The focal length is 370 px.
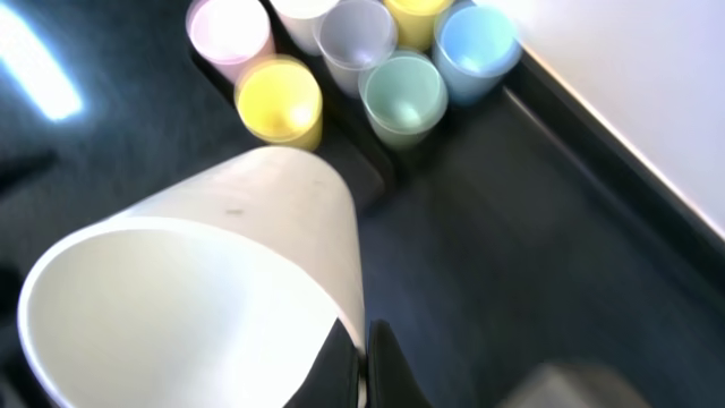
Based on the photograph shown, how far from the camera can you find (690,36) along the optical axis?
0.881 ft

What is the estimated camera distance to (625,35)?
30.1cm

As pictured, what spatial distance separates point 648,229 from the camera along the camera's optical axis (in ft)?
1.307

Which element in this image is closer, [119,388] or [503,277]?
[119,388]

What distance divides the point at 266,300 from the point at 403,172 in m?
0.302

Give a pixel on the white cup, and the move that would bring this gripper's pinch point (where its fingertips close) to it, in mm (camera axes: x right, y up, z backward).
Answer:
(194, 282), offset (-53, 11, -20)

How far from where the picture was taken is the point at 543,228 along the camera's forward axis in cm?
39.8

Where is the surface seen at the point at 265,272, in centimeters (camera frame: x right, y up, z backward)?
(-3.3, -2.3, -12.9)

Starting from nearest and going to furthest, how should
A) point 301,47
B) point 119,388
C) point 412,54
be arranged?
point 119,388 → point 412,54 → point 301,47

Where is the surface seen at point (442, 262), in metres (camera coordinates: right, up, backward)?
(0.086, -0.058, -0.393)

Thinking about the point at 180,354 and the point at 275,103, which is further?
the point at 275,103

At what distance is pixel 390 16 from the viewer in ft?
1.146

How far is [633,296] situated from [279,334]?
0.417 meters

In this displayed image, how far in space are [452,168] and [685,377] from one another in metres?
0.318

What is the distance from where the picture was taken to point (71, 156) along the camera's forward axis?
414mm

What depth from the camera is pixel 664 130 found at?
0.332 meters

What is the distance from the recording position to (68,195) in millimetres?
408

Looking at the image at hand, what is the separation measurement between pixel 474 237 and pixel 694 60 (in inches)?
8.92
